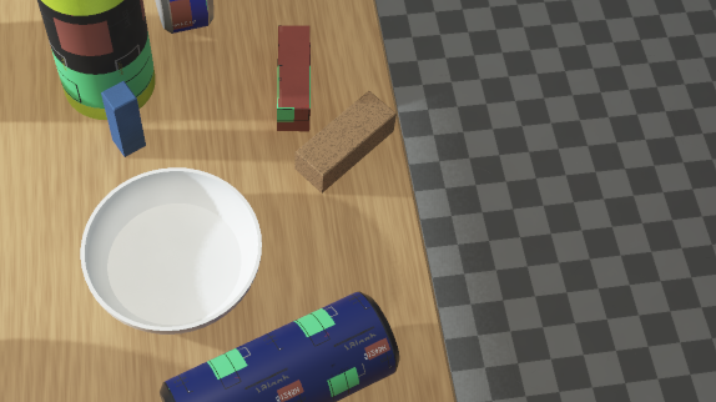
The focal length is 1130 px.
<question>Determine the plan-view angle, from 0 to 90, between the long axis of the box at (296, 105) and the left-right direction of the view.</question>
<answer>89°</answer>
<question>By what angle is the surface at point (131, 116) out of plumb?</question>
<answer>0°</answer>
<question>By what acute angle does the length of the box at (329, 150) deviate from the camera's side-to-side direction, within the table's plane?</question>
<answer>46°</answer>
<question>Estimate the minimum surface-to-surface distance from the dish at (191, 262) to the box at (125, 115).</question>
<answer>3.2 cm</answer>
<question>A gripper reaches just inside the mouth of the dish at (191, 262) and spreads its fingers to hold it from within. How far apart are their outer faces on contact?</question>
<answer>10.7 cm</answer>
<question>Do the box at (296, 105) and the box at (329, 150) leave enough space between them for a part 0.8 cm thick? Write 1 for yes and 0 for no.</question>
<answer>1</answer>
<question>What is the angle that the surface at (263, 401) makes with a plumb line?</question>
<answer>55°</answer>
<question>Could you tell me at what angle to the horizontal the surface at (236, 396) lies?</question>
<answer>15°</answer>
